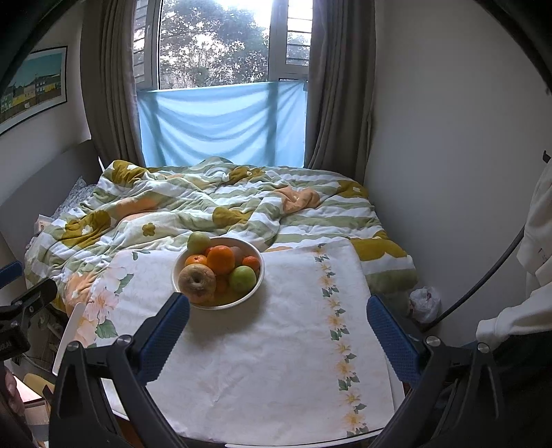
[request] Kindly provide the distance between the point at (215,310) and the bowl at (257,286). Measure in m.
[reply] 0.098 meters
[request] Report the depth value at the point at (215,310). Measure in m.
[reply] 0.384 meters
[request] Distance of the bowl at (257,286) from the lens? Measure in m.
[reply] 0.396 meters
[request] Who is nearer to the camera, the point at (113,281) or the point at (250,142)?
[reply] The point at (113,281)
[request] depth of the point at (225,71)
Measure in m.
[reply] 1.146 meters
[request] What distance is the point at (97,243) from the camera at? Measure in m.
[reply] 0.763 meters
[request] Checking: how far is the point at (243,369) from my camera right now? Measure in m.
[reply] 0.296 meters
